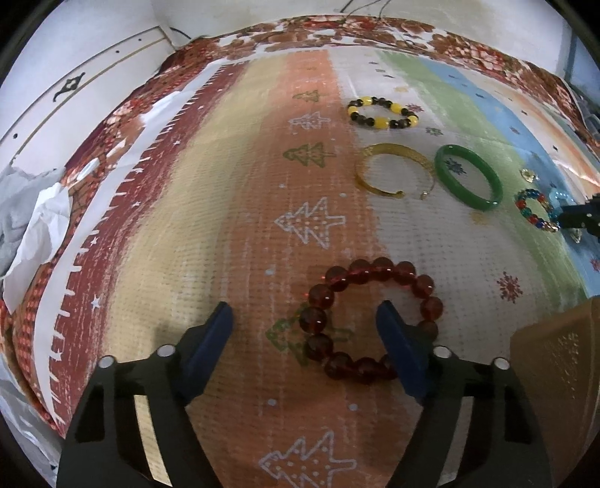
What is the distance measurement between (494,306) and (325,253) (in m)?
0.114

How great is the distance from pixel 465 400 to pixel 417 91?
0.373 metres

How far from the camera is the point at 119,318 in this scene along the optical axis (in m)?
0.112

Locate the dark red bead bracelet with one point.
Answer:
[368, 319]

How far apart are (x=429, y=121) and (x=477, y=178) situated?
0.098 meters

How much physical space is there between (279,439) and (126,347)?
105 millimetres

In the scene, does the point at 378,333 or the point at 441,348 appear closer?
the point at 441,348

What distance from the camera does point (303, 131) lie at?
0.203m

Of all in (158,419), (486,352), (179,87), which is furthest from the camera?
(179,87)

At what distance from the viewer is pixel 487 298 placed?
10.6 cm

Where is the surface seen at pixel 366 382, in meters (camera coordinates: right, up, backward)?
(0.029, -0.062, -0.090)

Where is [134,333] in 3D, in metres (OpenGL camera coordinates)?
(-0.105, -0.053, -0.107)

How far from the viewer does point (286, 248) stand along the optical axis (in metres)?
0.133

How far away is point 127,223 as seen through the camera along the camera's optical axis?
159mm

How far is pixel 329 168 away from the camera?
6.67 inches

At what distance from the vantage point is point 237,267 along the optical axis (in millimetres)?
128

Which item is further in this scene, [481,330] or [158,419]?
[481,330]

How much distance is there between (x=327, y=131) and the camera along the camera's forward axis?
200 mm
